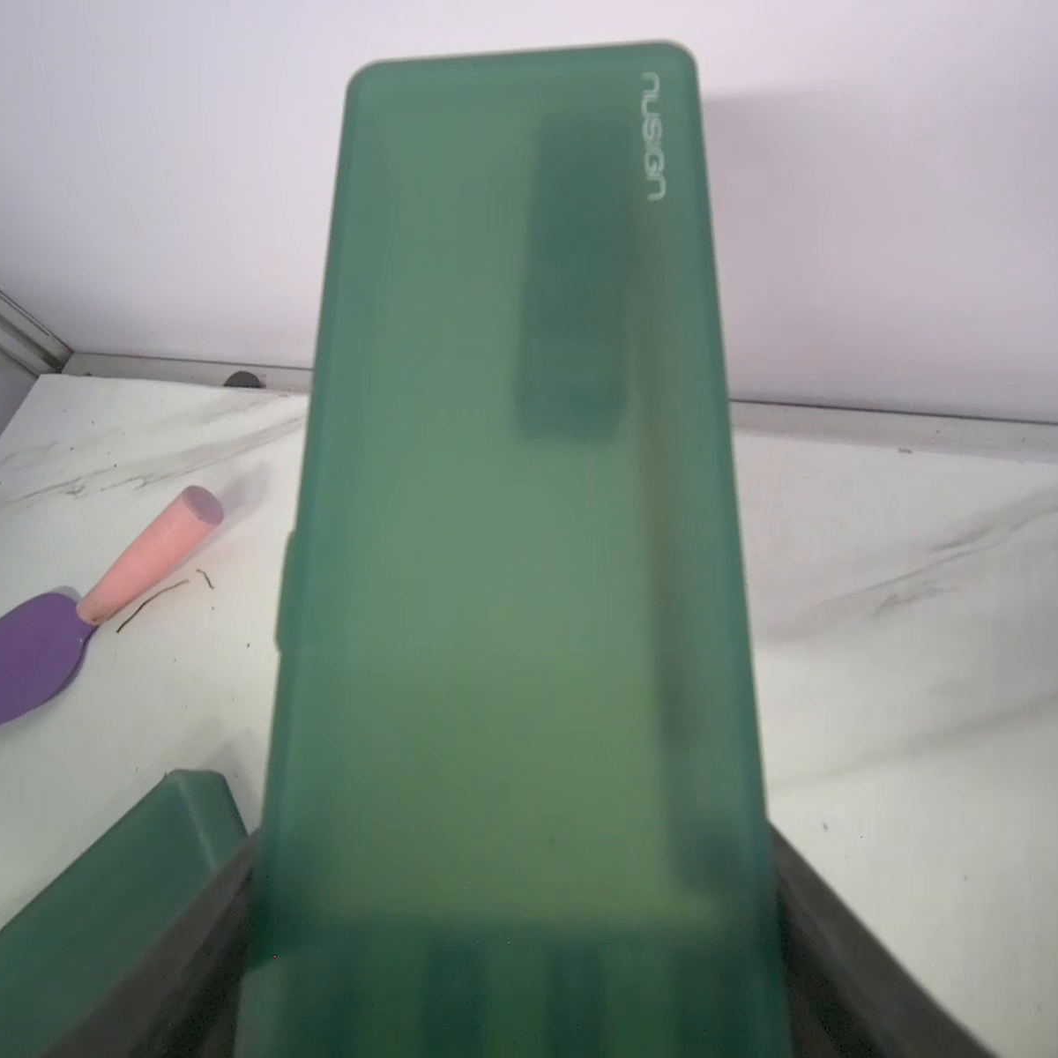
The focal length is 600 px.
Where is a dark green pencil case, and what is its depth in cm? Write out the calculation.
Pixel: (509, 551)
Endpoints: (287, 550), (740, 550)
Size in the image = 740 − 287 = 453 px
True size ≈ 6.9 cm
Distance from the camera = focal length × true size ÷ size in the image = 600 × 6.9 ÷ 453 = 9.1 cm
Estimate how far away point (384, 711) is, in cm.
8.5
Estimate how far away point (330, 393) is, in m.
0.102
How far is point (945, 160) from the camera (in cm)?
19.6
